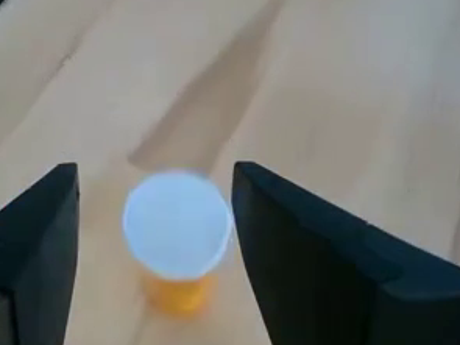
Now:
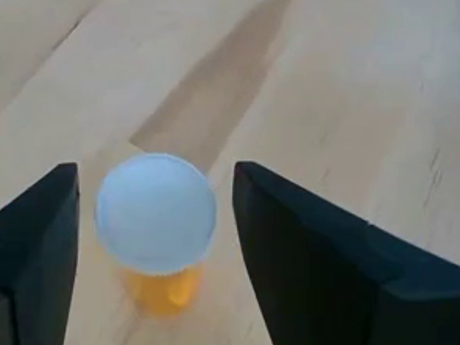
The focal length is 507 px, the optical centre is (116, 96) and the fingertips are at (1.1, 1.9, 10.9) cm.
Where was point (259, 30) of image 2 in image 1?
[246, 50]
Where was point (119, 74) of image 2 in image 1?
[116, 95]
